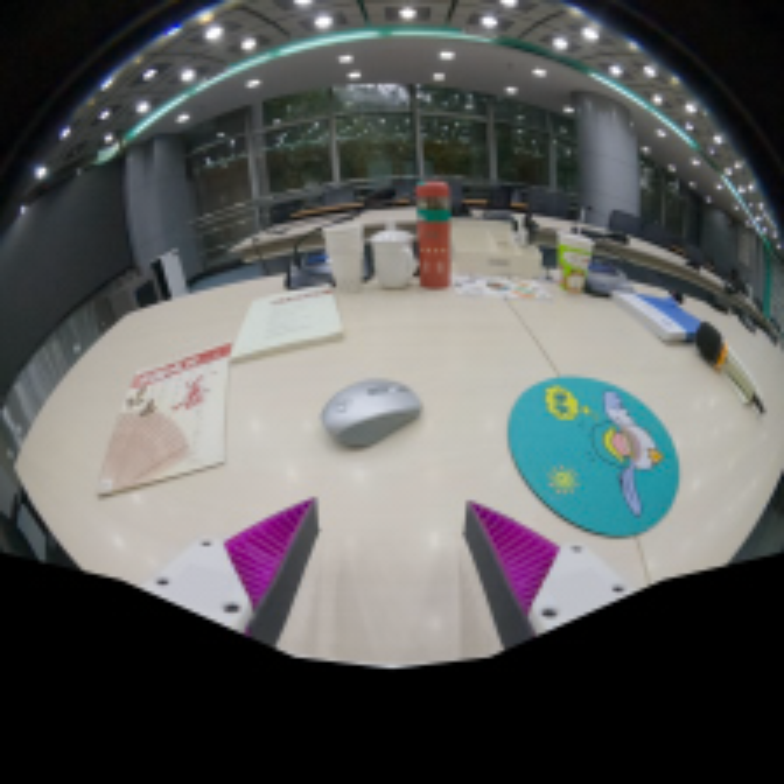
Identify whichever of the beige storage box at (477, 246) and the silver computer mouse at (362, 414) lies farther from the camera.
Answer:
The farther one is the beige storage box.
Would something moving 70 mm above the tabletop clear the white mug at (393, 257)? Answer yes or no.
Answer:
No
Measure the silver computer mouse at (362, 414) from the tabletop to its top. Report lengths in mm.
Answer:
It's 35 mm tall.
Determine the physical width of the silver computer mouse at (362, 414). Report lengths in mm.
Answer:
I'd put it at 57 mm.
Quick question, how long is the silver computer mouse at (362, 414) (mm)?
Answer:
85 mm or so.
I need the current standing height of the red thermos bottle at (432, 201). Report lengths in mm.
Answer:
I'd say 196 mm.
